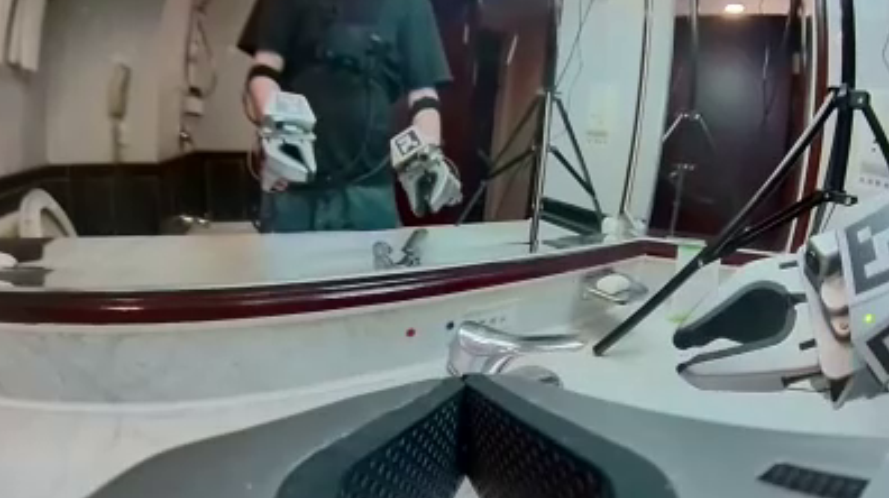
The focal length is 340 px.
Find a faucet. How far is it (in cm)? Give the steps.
Pixel: (479, 348)
Opposite edges: (450, 349), (571, 349)
Span in pixels = 571 - 450 = 121 px
Actual span ~ 11.0 cm
Depth = focal length * actual span / span in pixels = 340 * 11.0 / 121 = 30.9 cm
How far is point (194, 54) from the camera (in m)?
1.526
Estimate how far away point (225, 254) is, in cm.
66.5
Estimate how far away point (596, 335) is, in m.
0.502
